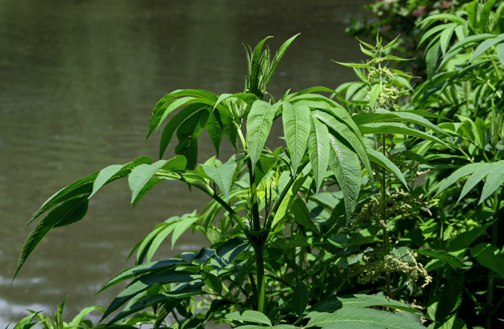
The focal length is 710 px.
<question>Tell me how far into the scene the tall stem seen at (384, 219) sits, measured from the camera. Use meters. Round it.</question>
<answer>0.92 m</answer>
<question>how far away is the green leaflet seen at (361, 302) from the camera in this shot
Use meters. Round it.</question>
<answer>0.80 m</answer>
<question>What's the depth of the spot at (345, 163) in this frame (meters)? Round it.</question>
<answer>0.72 m</answer>
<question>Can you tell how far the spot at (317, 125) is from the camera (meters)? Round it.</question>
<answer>0.73 m</answer>
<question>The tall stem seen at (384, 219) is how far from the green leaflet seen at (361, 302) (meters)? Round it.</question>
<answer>0.16 m</answer>
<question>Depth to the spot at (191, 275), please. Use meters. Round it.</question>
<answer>0.86 m</answer>
